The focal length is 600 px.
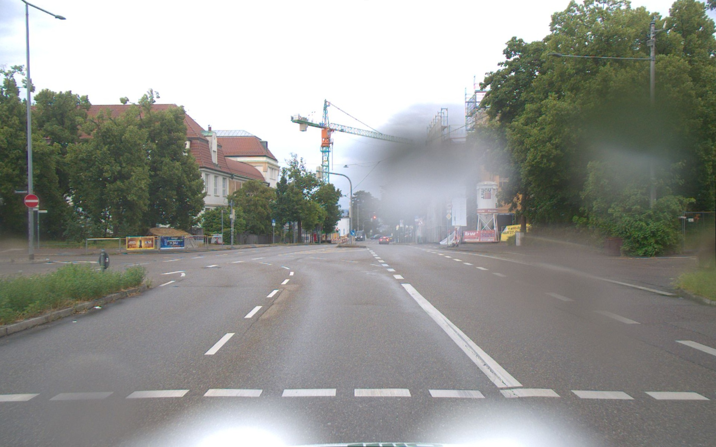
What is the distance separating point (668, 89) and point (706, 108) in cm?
435

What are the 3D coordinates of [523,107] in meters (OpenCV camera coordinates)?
(10.50, -7.10, 39.71)

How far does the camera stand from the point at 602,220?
30608 mm

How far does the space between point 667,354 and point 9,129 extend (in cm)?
4716

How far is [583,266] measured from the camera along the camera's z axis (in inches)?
933

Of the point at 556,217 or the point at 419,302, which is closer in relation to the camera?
the point at 419,302

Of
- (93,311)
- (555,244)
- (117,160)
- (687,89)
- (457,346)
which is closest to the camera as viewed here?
(457,346)

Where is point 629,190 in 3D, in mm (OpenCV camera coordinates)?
(13386, -1411, 30305)

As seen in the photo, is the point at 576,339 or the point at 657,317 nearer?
the point at 576,339

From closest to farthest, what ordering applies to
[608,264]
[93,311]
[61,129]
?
[93,311] < [608,264] < [61,129]

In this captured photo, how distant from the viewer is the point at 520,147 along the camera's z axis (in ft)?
118

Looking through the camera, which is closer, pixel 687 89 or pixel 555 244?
pixel 687 89

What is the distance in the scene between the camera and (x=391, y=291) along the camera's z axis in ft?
47.8

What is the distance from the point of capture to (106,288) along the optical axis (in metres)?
12.6

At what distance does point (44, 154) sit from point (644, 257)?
42205 millimetres

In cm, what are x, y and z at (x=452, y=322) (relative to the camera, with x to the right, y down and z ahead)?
(144, 158, 976)

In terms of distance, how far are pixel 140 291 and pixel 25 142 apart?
125ft

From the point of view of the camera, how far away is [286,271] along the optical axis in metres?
20.8

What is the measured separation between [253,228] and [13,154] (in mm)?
34441

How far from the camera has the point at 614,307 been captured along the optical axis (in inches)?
469

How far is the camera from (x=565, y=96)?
3569 cm

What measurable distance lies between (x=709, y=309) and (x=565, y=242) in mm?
26141

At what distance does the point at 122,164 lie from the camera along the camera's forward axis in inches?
1849
